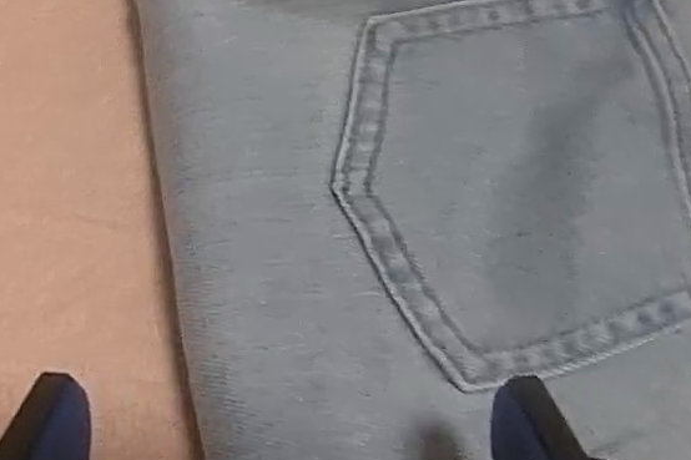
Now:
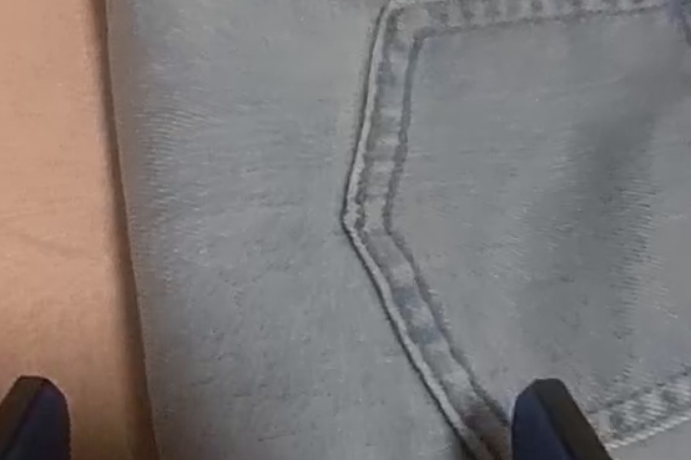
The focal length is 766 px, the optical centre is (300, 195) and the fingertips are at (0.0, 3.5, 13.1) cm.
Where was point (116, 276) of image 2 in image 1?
[153, 239]
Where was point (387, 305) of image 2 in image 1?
[368, 251]
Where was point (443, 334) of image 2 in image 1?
[416, 276]
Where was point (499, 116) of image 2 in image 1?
[464, 105]
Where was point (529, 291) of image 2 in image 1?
[492, 245]
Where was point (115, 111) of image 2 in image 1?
[150, 114]
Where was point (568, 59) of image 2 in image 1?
[523, 56]
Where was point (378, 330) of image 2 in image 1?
[360, 270]
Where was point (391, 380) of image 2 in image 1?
[371, 309]
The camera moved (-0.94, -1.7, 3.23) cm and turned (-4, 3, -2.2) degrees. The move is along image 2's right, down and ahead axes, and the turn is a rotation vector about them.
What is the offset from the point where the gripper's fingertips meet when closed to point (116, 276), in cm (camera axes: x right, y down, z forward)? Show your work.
Match in image 1: (153, 239)
Lens distortion: small
Without the rotation = (153, 239) rotated by (4, -3, 2.2) degrees = (111, 179)
Parallax in y = 179 − 276 = -97 px
Pixels from centre = 179 − 195 = -16 px
Depth = (focal length × move down − pixels from centre × move ahead) ÷ parallax = (766 × (-1.7) − (-16) × 3.23) ÷ (-97) = (-1302.2 − (-51.68)) ÷ (-97) = -1250.52 ÷ (-97) = 12.9 cm
Right of the camera = (x − centre x) × depth ÷ focal length = (116 − 300) × 12.9 ÷ 766 = -3.1 cm
Down from the camera = (y − centre y) × depth ÷ focal length = (276 − 195) × 12.9 ÷ 766 = 1.4 cm
Offset = (right, down, depth) − fingertips = (-3.1, 1.4, 12.9) − (0.0, 3.5, 13.1) = (-3.1, -2.1, -0.2) cm
Between the fingers? no
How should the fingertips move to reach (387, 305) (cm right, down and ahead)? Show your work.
Match in image 1: (368, 251)
Lens distortion: small
Without the rotation = (368, 251) rotated by (4, -3, 2.2) degrees = (326, 199)
Parallax in y = 199 − 305 = -106 px
Pixels from centre = 199 − 195 = 4 px
Depth = (focal length × move down − pixels from centre × move ahead) ÷ parallax = (766 × (-1.7) − 4 × 3.23) ÷ (-106) = (-1302.2 − 12.92) ÷ (-106) = -1315.12 ÷ (-106) = 12.4 cm
Right of the camera = (x − centre x) × depth ÷ focal length = (387 − 300) × 12.4 ÷ 766 = 1.4 cm
Down from the camera = (y − centre y) × depth ÷ focal length = (305 − 195) × 12.4 ÷ 766 = 1.8 cm
Offset = (right, down, depth) − fingertips = (1.4, 1.8, 12.4) − (0.0, 3.5, 13.1) = (1.4, -1.7, -0.7) cm
Between the fingers? maybe
